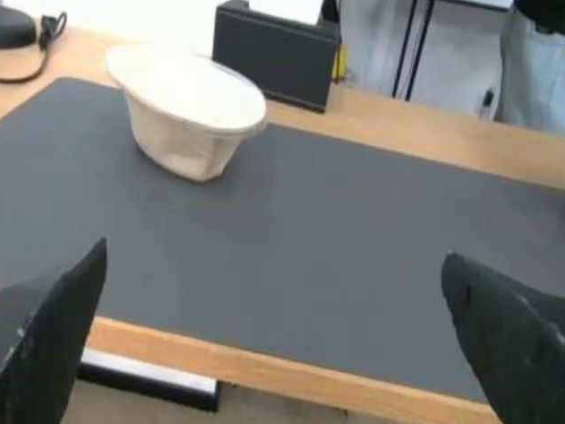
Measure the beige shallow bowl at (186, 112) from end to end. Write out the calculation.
Actual size ≈ 14.7 cm
Edges: (111, 75), (241, 140)
Size in pixels = √((241 − 111)² + (140 − 75)²) = 145 px
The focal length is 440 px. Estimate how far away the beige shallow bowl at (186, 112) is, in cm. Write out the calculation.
Distance = focal length × actual size ÷ size in pixels = 440 × 14.7 ÷ 145 = 44.6 cm
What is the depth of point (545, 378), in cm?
9.1
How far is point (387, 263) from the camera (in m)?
0.420
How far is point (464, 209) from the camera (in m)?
0.531
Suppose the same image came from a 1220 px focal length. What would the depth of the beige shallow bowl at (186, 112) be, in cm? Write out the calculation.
Distance = focal length × actual size ÷ size in pixels = 1220 × 14.7 ÷ 145 = 123.7 cm
